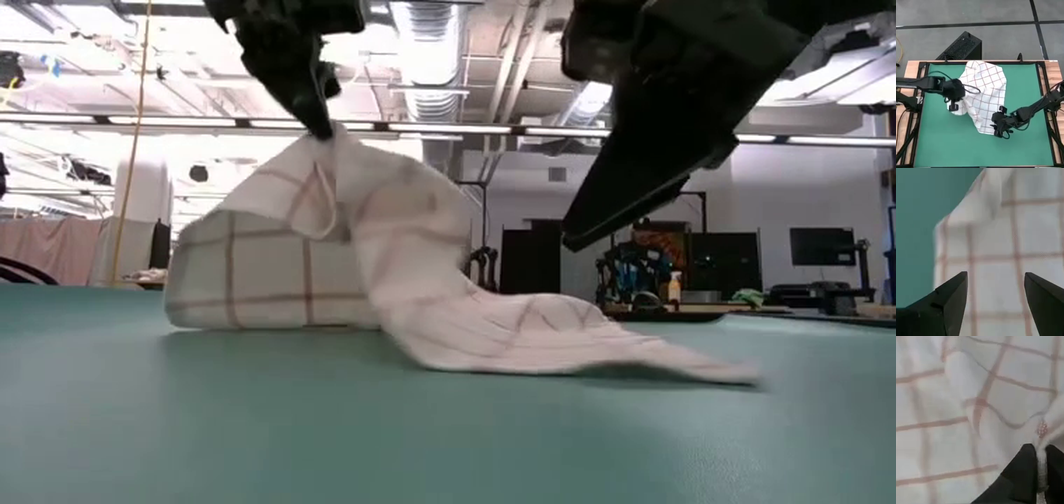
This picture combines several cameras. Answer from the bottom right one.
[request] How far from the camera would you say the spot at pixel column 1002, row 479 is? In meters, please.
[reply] 0.073 m
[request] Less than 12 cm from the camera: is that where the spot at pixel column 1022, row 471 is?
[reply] yes
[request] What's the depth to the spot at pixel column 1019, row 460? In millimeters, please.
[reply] 87 mm
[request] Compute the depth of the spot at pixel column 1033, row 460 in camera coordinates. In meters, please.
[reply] 0.086 m
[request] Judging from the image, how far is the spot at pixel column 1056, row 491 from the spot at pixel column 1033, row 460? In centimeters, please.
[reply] 1.5 cm
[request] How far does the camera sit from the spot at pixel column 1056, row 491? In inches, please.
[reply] 2.9 in
